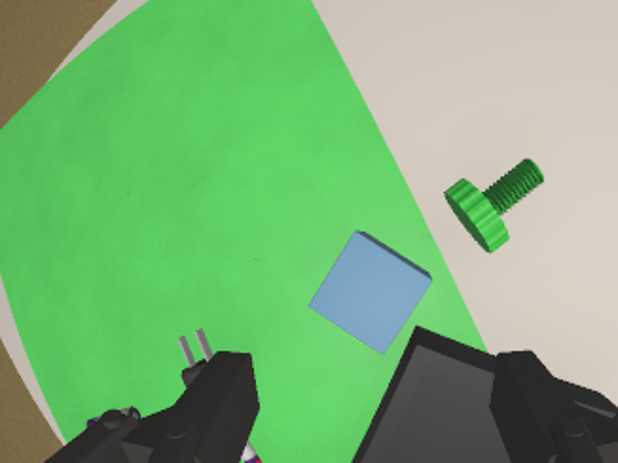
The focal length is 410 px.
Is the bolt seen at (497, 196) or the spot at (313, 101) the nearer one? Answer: bolt seen at (497, 196)
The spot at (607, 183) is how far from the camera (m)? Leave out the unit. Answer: 0.187
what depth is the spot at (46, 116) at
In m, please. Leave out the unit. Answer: 0.282
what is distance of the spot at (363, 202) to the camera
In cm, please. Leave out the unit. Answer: 22.0
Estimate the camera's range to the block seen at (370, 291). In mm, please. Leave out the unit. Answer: 178
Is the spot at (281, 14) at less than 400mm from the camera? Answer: yep
